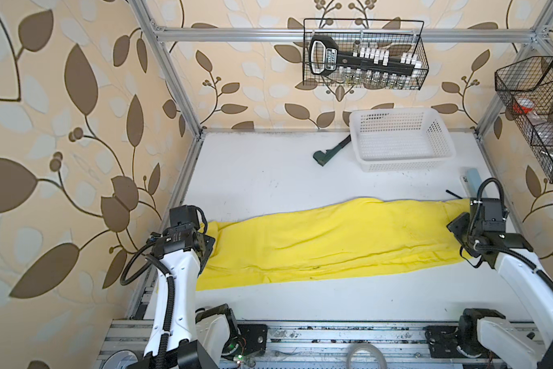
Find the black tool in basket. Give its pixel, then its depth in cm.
(326, 58), 86.6 cm
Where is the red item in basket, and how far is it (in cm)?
(516, 107), 83.6 cm
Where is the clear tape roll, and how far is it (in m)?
(383, 366), 0.686 m
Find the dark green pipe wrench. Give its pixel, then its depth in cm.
(321, 157), 112.8 cm
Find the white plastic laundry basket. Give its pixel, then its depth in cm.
(399, 139), 120.7 cm
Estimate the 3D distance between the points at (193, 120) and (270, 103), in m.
0.333
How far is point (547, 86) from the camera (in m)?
0.864
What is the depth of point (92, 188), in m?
0.719
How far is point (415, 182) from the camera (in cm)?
107.1
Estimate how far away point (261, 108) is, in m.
1.180
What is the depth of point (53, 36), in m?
0.610
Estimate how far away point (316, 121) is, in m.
1.240
